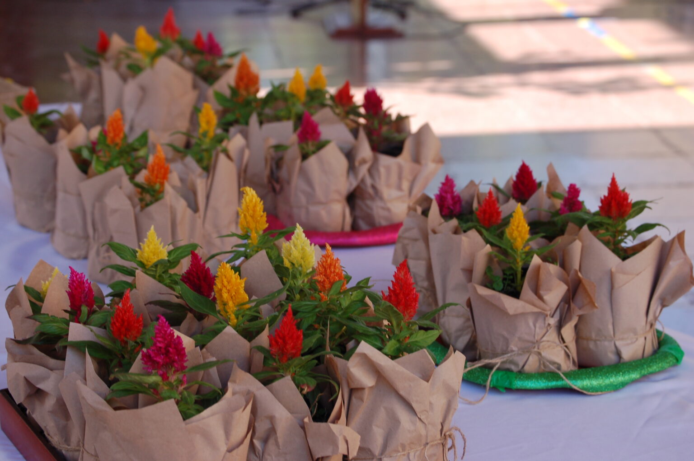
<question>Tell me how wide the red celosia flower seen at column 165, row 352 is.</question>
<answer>0.04 m</answer>
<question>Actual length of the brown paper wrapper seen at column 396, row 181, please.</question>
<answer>0.18 m</answer>
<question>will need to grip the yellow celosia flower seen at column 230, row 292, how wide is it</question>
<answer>0.03 m</answer>
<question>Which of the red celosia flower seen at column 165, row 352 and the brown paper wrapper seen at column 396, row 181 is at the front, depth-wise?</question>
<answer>the red celosia flower</answer>
